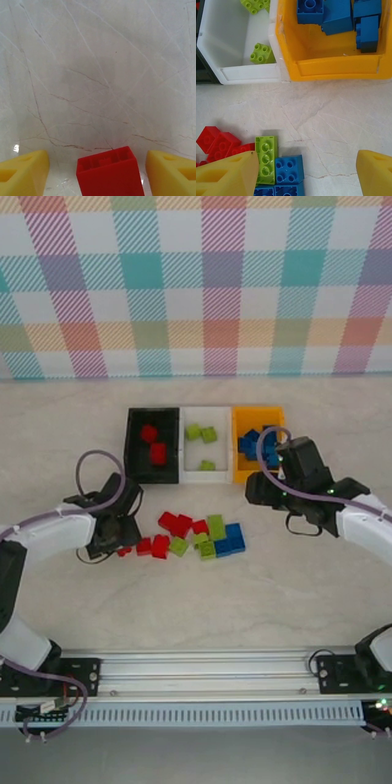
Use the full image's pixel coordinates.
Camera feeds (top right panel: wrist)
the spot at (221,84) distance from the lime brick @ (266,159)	136 mm
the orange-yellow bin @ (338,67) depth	179 mm
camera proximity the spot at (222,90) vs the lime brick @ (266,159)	The lime brick @ (266,159)
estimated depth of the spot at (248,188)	80 mm
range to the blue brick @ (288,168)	203 mm
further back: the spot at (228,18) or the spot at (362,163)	The spot at (228,18)
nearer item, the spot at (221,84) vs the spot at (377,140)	The spot at (377,140)
